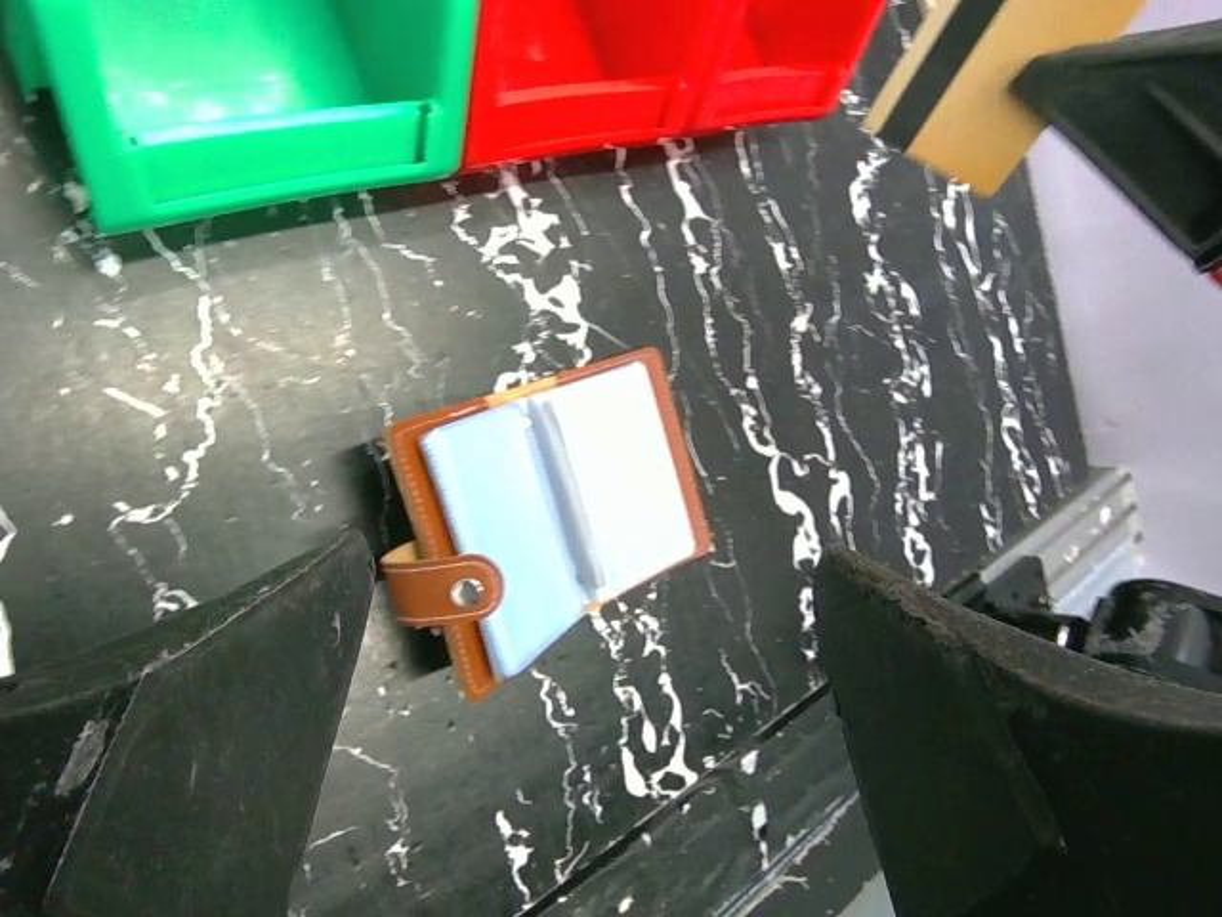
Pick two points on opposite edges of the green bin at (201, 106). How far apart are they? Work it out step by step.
True size ≈ 11.9 cm
Edges: (62, 116), (464, 116)
Size in pixels = 464 − 62 = 402 px
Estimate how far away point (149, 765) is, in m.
0.077
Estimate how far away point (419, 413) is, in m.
0.294
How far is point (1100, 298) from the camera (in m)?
0.629
